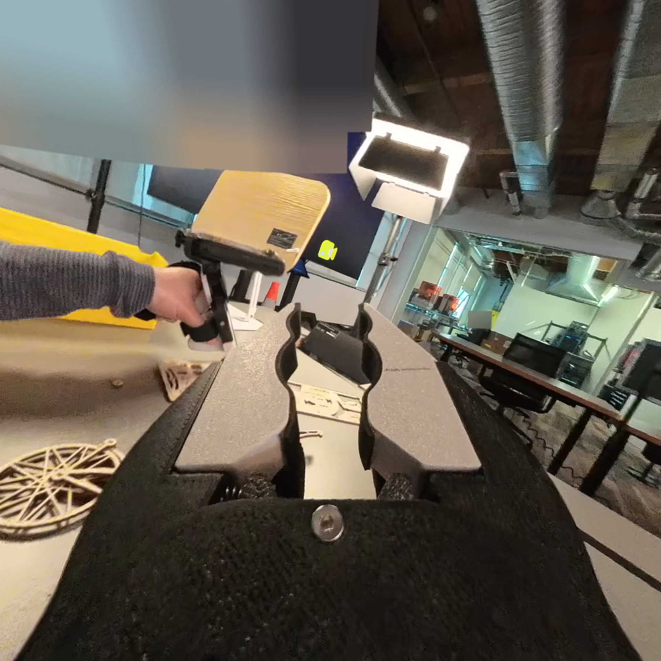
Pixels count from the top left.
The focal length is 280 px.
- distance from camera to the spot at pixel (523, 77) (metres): 2.07
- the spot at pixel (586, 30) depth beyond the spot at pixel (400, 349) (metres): 2.14
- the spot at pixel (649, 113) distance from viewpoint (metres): 2.11
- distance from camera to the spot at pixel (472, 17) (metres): 2.44
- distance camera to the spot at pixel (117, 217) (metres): 2.34
